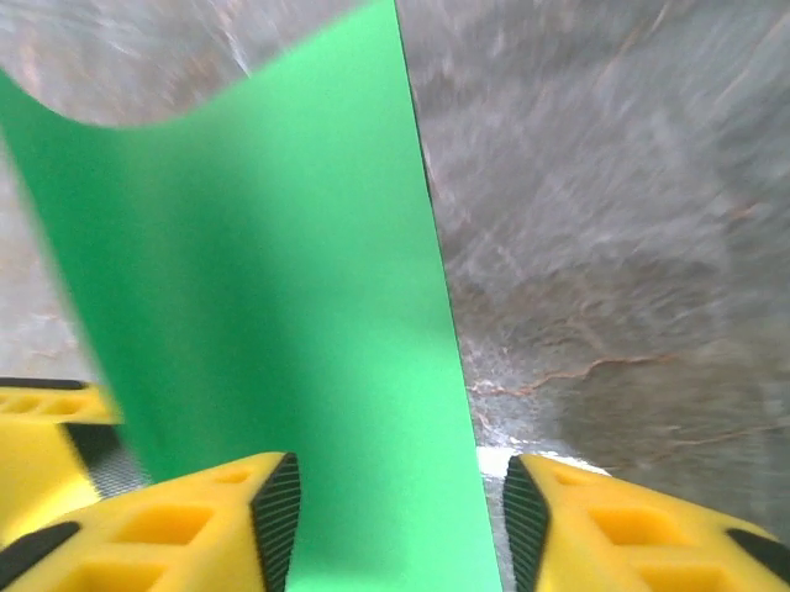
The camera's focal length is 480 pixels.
Input: Relative to the gripper, is the curved paper located at <259, 284> on the left?
Output: yes
Input: Q: Based on the wrist camera image, which vertical direction must the end effector shift to point directly at the curved paper located at <259, 284>?
Output: up
